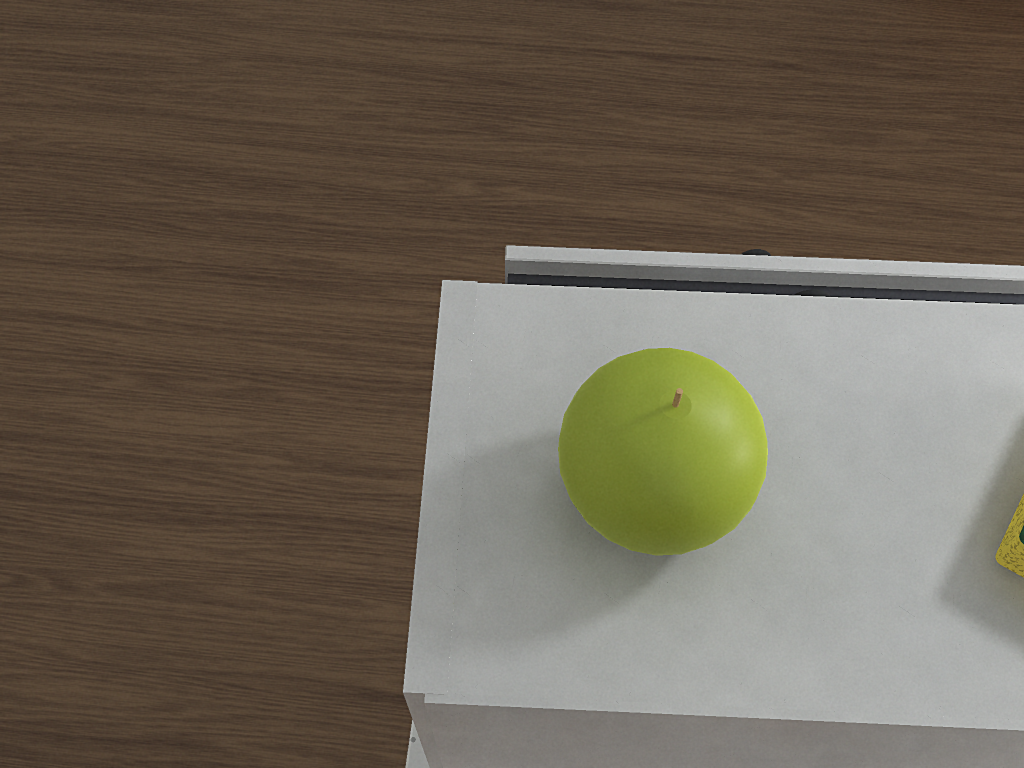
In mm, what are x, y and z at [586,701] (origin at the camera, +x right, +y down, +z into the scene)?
(29, 124, 398)

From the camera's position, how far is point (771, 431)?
459 mm

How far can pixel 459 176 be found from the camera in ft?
7.275

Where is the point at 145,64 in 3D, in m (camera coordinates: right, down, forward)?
(-0.858, -0.748, 2.382)

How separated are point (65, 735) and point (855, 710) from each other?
5.096 ft

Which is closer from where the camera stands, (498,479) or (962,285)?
(498,479)

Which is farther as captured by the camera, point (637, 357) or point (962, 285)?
point (962, 285)

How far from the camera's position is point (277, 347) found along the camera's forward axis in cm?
199.4

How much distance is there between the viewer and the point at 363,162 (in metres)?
2.235

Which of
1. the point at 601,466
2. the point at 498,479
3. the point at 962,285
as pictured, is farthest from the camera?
the point at 962,285

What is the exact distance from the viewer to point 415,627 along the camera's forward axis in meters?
0.412

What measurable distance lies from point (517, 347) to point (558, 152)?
184.5cm

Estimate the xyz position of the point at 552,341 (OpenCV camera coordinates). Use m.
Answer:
(0.019, -0.020, 0.482)

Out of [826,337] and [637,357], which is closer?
[637,357]

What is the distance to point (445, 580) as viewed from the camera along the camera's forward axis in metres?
0.422

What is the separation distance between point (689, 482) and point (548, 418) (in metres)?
0.104

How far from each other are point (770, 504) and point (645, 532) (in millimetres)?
85

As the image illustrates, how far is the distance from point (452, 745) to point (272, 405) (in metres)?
1.524

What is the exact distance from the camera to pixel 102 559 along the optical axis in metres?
1.773

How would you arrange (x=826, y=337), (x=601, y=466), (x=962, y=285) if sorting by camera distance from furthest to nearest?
1. (x=962, y=285)
2. (x=826, y=337)
3. (x=601, y=466)

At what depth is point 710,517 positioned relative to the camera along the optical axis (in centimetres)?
37.9

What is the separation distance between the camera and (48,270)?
208.2cm

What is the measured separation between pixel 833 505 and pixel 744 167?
1909mm
